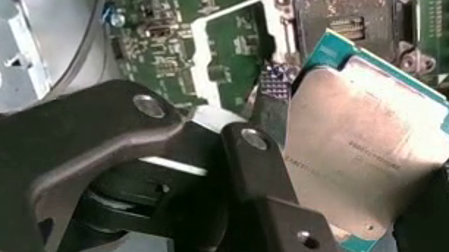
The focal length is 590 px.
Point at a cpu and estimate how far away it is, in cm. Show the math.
Pixel: (367, 141)
Opposite edges: (288, 107), (415, 184)
Apparent size = sqrt((415 - 288)**2 + (184 - 107)**2) = 149 px
Actual size ~ 3.7 cm
Depth = focal length * actual size / apparent size = 590 * 3.7 / 149 = 14.7 cm
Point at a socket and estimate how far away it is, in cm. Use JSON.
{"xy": [351, 9], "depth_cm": 33.6}
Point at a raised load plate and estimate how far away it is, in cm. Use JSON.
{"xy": [238, 25], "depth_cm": 34.5}
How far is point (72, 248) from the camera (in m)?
0.10
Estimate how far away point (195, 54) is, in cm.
29.7
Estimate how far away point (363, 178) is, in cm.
14.2
